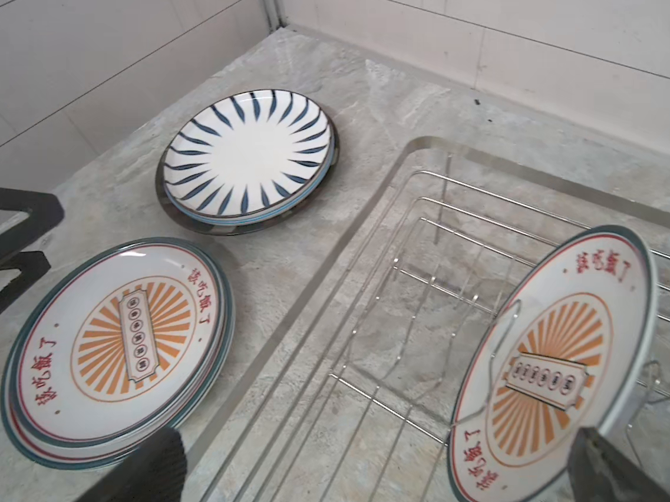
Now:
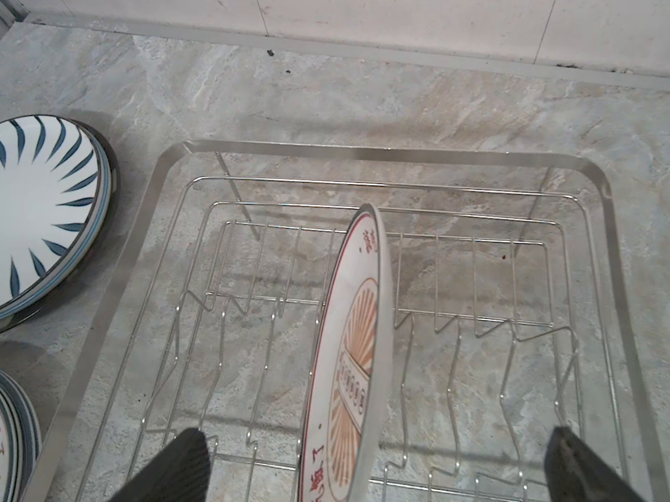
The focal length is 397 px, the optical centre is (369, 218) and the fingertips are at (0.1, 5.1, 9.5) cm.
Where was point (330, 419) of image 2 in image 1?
[493, 408]
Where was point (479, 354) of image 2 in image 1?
[637, 426]
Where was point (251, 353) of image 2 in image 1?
[410, 333]
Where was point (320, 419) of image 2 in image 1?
[479, 407]
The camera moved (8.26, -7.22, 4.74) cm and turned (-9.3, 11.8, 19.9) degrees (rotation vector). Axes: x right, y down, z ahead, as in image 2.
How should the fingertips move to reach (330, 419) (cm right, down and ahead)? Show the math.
Match in image 1: (493, 408)
Lens distortion: small
Without the rotation = (493, 408) rotated by (9.3, -11.8, -19.9) degrees = (445, 294)
Parallax in y = 294 − 419 = -125 px
Pixels from centre = 294 − 218 = 76 px
Depth = (focal length × move down − pixels from centre × move ahead) ÷ parallax = (397 × (-7.22) − 76 × 4.74) ÷ (-125) = (-2866.34 − 360.24) ÷ (-125) = -3226.58 ÷ (-125) = 25.8 cm
Right of the camera ≈ -2.5 cm
Down from the camera ≈ 12.2 cm
Offset = (right, down, depth) − fingertips = (-2.5, 12.2, 25.8) − (0.1, 5.1, 9.5) = (-2.6, 7.1, 16.3) cm
If I closed now, would that point be between the fingertips? no
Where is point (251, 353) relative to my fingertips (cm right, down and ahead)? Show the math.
Match in image 1: (410, 333)
Lens distortion: small
Without the rotation = (410, 333) rotated by (9.3, -11.8, -19.9) degrees = (354, 260)
Parallax in x = 354 − 251 = 103 px
Pixels from centre = 354 − 369 = -15 px
Depth = (focal length × move right − pixels from centre × move ahead) ÷ parallax = (397 × 8.26 − (-15) × 4.74) ÷ 103 = (3279.22 − (-71.1)) ÷ 103 = 3350.32 ÷ 103 = 32.5 cm
Right of the camera ≈ -9.6 cm
Down from the camera ≈ 10.2 cm
Offset = (right, down, depth) − fingertips = (-9.6, 10.2, 32.5) − (0.1, 5.1, 9.5) = (-9.7, 5.1, 23.0) cm
If I closed now, would that point be between the fingertips? no
